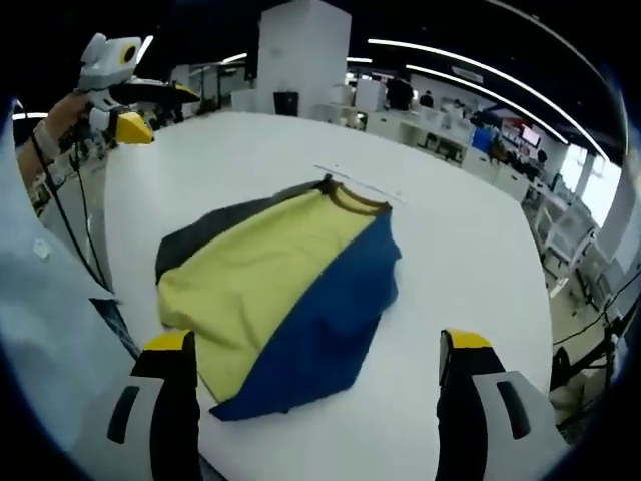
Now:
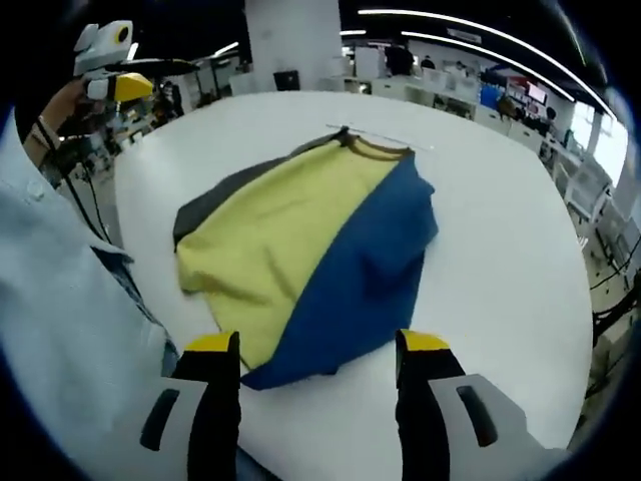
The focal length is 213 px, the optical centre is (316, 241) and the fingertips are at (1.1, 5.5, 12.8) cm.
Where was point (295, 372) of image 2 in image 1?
[256, 408]
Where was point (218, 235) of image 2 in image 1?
[198, 277]
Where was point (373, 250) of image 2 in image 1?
[333, 311]
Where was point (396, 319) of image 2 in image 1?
[344, 374]
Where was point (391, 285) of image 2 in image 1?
[343, 345]
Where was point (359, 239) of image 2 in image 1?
[322, 300]
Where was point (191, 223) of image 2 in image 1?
[174, 259]
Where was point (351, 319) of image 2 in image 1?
[304, 373]
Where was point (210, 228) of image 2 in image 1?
[191, 269]
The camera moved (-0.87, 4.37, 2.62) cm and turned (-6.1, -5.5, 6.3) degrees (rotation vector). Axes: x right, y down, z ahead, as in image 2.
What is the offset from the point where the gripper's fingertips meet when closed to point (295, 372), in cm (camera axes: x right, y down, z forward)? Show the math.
Same point in image 1: (256, 408)
Lens distortion: too large to triangulate
Depth ≈ 12.3 cm
Right of the camera ≈ -1.5 cm
Down from the camera ≈ 8.7 cm
Offset = (right, down, depth) − fingertips = (-1.5, 8.7, 12.3) − (1.1, 5.5, 12.8) = (-2.6, 3.2, -0.5) cm
If I closed now, would that point be between the fingertips? no
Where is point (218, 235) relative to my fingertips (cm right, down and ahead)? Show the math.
Same point in image 1: (198, 277)
Lens distortion: too large to triangulate
Depth ≈ 24.8 cm
Right of the camera ≈ -12.3 cm
Down from the camera ≈ -0.7 cm
Offset = (right, down, depth) − fingertips = (-12.3, -0.7, 24.8) − (1.1, 5.5, 12.8) = (-13.4, -6.2, 12.0) cm
If I closed now, would that point be between the fingertips? no
